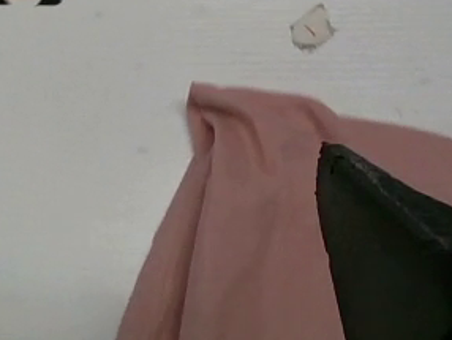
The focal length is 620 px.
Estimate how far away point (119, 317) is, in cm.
31.4
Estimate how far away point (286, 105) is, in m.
0.345
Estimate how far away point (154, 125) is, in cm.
35.1
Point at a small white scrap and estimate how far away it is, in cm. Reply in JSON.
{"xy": [310, 32], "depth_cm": 36.4}
